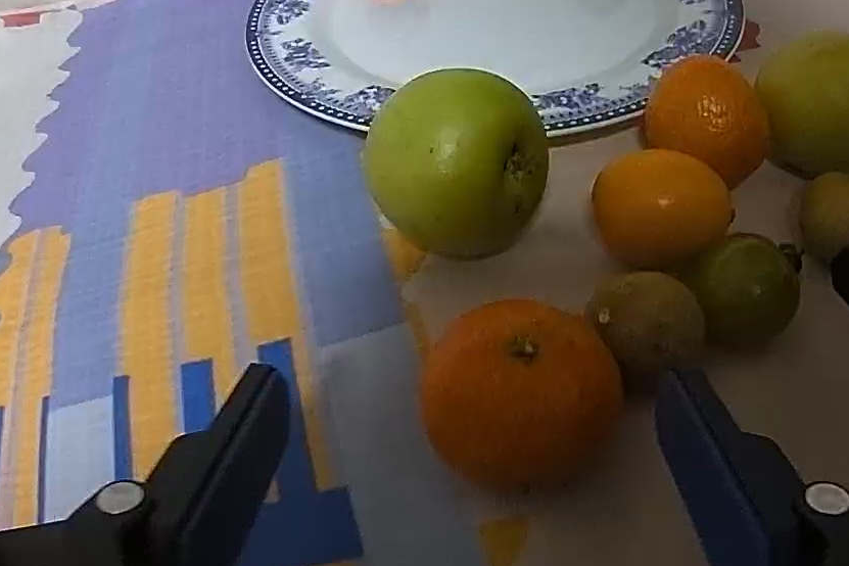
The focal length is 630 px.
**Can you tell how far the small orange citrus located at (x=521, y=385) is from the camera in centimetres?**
11.4

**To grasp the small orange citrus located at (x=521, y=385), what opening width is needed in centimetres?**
4.0

